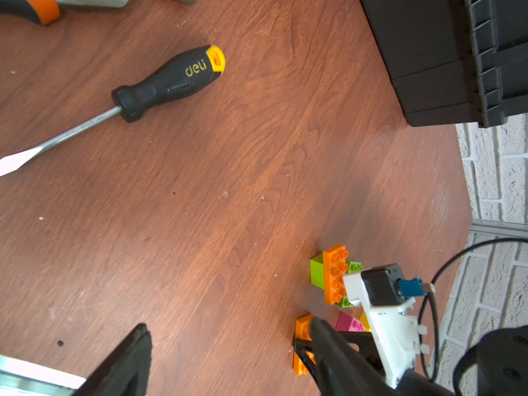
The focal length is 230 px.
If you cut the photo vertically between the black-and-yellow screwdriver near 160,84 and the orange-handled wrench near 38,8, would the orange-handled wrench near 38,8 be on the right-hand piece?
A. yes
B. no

B

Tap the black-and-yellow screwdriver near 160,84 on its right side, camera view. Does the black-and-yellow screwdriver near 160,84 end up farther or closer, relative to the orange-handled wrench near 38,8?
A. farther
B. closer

B

